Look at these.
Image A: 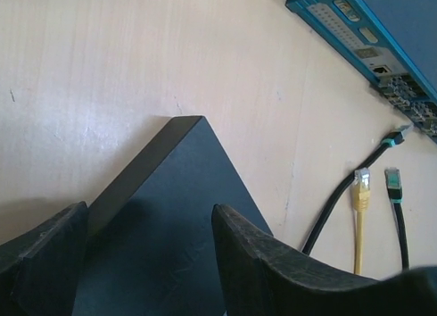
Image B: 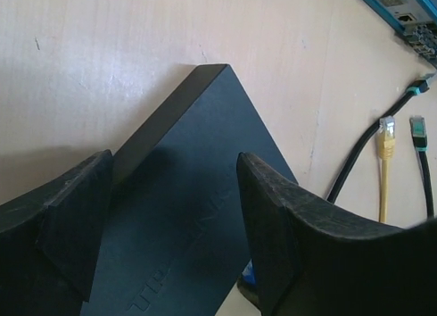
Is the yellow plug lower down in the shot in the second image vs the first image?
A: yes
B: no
B
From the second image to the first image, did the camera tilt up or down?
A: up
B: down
A
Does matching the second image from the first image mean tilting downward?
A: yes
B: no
A
